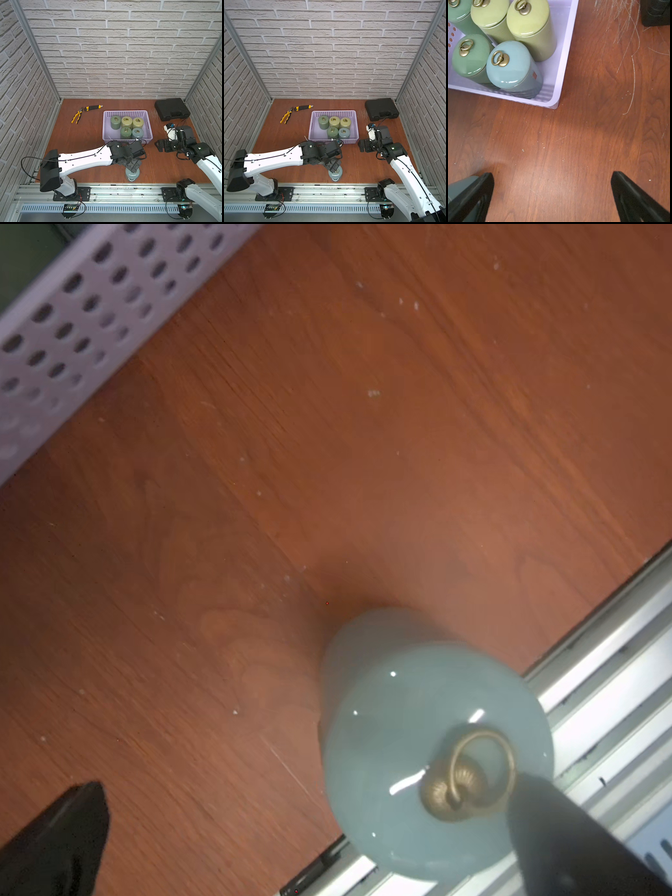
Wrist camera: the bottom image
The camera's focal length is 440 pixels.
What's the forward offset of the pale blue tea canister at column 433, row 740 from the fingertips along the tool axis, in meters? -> 0.037 m.
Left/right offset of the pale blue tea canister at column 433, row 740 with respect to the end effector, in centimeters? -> Right: 3.9 cm.
